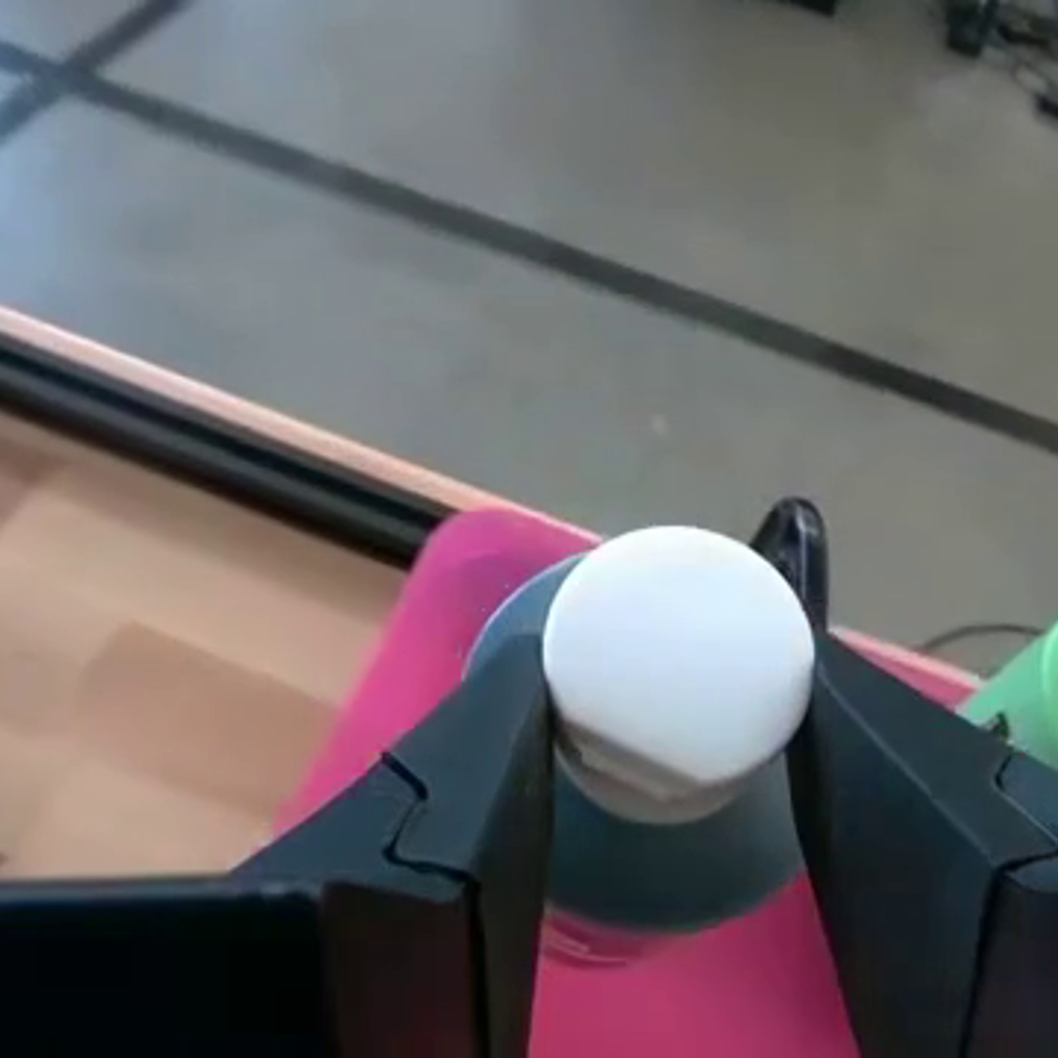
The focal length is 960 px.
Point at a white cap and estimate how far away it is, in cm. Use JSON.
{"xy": [677, 630], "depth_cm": 9.4}
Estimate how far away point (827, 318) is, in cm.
169.2
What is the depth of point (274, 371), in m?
1.443
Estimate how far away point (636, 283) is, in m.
1.667
